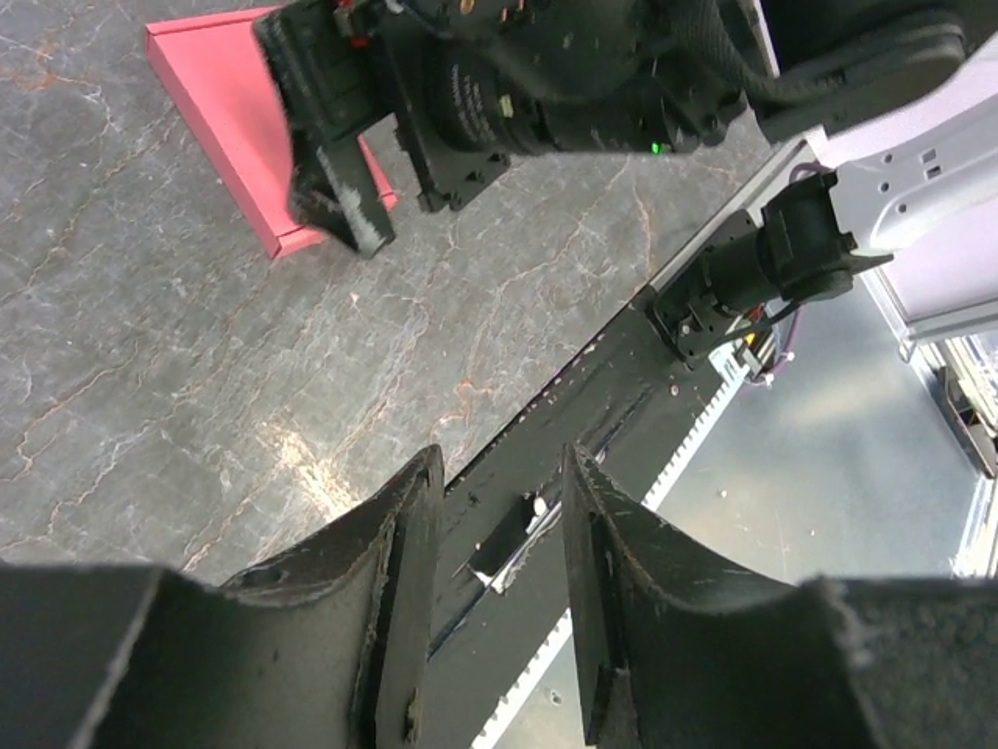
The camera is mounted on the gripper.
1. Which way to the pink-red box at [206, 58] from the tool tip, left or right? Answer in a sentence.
I'm going with left.
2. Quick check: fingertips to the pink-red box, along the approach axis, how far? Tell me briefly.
About 255 millimeters.
